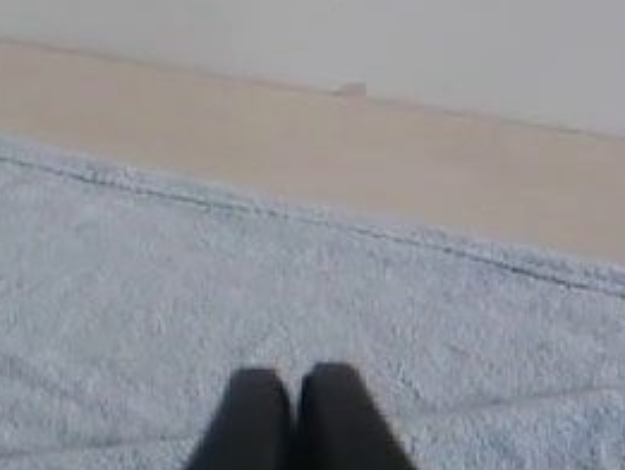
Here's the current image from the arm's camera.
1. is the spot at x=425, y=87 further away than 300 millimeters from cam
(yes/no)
Yes.
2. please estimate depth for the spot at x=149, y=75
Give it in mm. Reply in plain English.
The depth of the spot at x=149, y=75 is 743 millimeters.
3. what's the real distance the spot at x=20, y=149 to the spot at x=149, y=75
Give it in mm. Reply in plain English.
A string stretched from the spot at x=20, y=149 to the spot at x=149, y=75 would measure 142 millimeters.
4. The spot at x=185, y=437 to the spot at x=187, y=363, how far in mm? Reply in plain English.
The estimated distance from the spot at x=187, y=363 to the spot at x=185, y=437 is 46 millimeters.
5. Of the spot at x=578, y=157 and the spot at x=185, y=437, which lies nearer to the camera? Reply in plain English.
Of the spot at x=578, y=157 and the spot at x=185, y=437, the camera is closer to the spot at x=185, y=437.
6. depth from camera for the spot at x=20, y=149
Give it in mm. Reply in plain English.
The spot at x=20, y=149 is at a depth of 623 millimeters.
